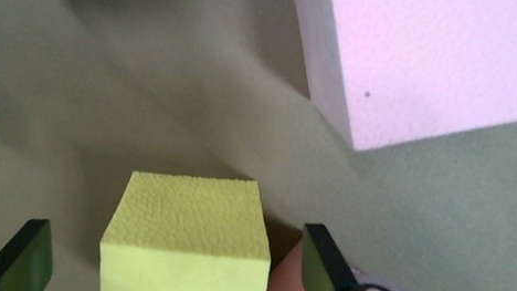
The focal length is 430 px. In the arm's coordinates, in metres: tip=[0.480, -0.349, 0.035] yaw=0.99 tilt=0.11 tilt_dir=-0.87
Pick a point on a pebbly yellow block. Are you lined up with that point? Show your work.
Pebbly yellow block: pixel (185, 252)
Going straight down, the gripper lands at: (177, 245)
Gap right in the image ≈ 0.004 m
Gap up in the image ≈ 0.006 m
Image right, in the arm's axes = (cos(yaw), sin(yaw)) = (cos(0.99), sin(0.99)) = (0.549, 0.836)
Image up, in the arm's axes = (-sin(yaw), cos(yaw)) = (-0.836, 0.549)
Move = gap right × image right + gap up × image up = 0.004 × (0.549, 0.836) + 0.006 × (-0.836, 0.549) = (-0.003, 0.007) m
Goal = tip + move = (0.480, -0.349) + (-0.003, 0.007) = (0.477, -0.342) m
Length of the move = √((-0.003)² + 0.007²) = 0.008 m
Lined up (within 0.02 m)? 0.008 < 0.02, so yes
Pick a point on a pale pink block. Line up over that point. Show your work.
Pale pink block: pixel (423, 39)
Going straight down, the gripper lands at: (177, 245)
Gap right in the image ≈ 0.077 m
Gap up in the image ≈ 0.079 m
Image right, in the arm's axes = (cos(yaw), sin(yaw)) = (cos(0.99), sin(0.99)) = (0.549, 0.836)
Image up, in the arm's axes = (-sin(yaw), cos(yaw)) = (-0.836, 0.549)
Move = gap right × image right + gap up × image up = 0.077 × (0.549, 0.836) + 0.079 × (-0.836, 0.549) = (-0.024, 0.108) m
Goal = tip + move = (0.480, -0.349) + (-0.024, 0.108) = (0.456, -0.241) m
Length of the move = √((-0.024)² + 0.108²) = 0.111 m
Lined up to begin with (within 0.02 m)? 0.111 ≥ 0.02, so no
